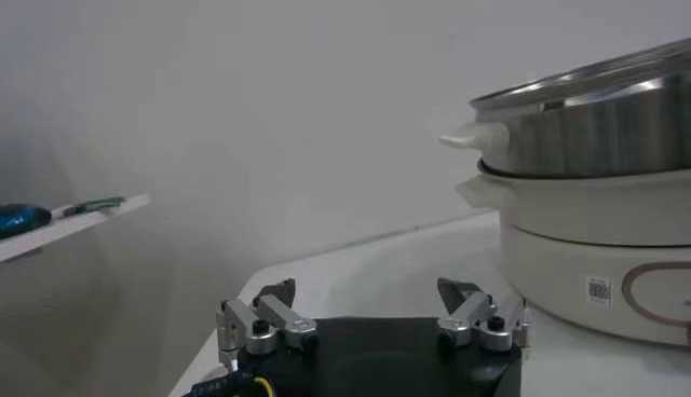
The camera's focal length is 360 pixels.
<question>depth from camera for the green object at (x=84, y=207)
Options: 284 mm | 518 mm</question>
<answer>518 mm</answer>
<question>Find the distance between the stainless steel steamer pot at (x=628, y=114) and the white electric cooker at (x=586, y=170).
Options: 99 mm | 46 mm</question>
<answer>46 mm</answer>
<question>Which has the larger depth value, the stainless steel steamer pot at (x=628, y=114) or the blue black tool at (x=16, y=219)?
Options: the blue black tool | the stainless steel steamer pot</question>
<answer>the blue black tool</answer>
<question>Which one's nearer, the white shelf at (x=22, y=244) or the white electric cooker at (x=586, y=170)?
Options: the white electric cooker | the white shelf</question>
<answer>the white electric cooker</answer>
